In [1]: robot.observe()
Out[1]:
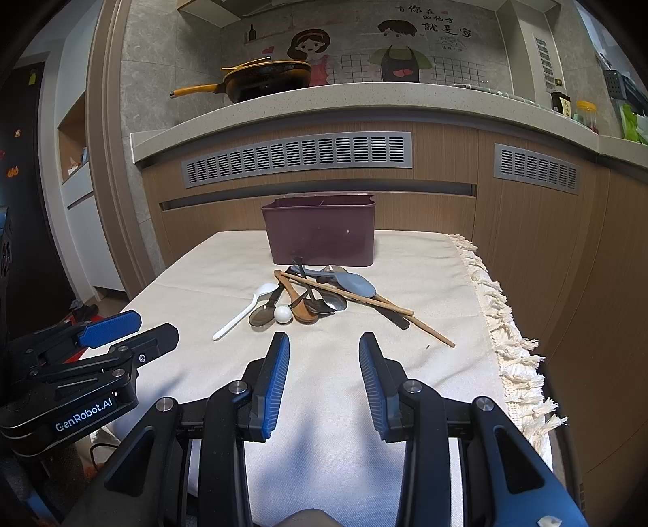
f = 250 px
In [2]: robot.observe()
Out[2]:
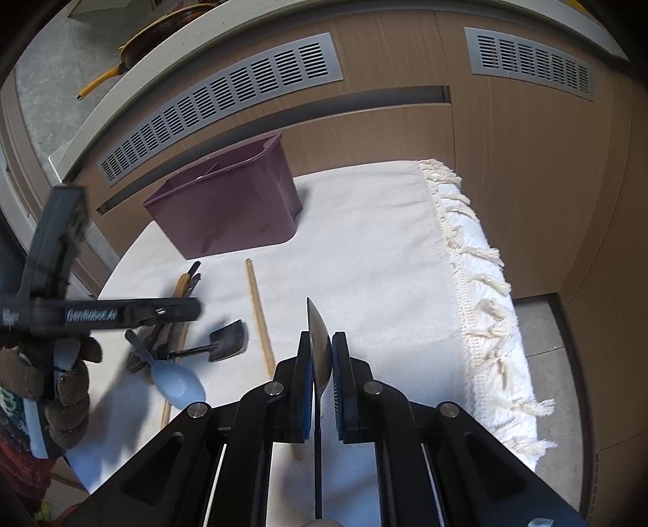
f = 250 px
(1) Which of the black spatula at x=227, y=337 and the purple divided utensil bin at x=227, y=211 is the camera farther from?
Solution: The purple divided utensil bin
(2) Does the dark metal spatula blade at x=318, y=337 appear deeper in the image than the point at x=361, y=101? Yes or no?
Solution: No
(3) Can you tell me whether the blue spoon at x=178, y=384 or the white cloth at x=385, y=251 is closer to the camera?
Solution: The blue spoon
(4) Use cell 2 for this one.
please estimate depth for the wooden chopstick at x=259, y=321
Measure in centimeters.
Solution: 20.7 centimeters
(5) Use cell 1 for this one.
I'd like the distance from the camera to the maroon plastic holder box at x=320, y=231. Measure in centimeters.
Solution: 38.9 centimeters
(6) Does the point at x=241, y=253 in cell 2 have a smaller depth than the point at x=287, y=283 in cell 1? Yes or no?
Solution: Yes
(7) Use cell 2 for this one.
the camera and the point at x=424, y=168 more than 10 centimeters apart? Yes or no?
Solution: Yes
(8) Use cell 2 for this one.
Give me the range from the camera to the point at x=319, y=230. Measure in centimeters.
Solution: 27.2 centimeters
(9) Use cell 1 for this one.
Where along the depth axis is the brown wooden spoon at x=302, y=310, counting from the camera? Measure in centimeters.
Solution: 31.2 centimeters
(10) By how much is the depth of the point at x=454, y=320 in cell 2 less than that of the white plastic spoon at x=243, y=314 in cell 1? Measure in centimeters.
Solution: 16.0 centimeters
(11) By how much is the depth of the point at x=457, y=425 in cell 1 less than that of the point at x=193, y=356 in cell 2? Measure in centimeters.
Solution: 13.7 centimeters
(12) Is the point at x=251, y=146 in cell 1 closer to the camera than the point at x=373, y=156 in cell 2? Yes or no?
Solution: No
